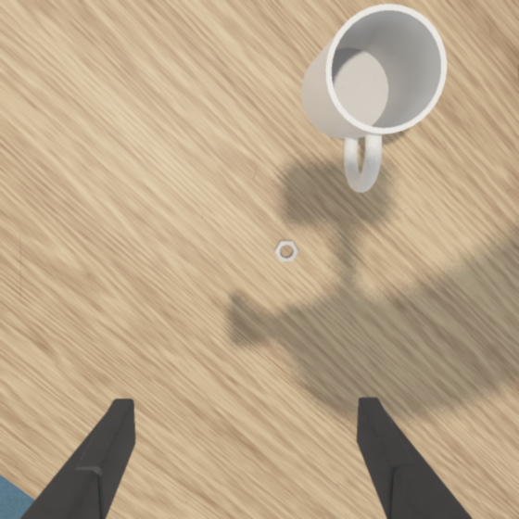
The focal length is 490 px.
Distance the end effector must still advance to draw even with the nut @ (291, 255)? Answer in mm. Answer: approximately 234 mm
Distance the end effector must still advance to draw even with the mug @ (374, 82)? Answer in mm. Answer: approximately 236 mm
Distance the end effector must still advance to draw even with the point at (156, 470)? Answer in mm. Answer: approximately 240 mm
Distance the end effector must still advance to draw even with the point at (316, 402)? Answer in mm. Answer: approximately 243 mm
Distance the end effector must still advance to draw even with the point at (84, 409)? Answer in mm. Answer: approximately 237 mm
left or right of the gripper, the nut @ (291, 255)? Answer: right
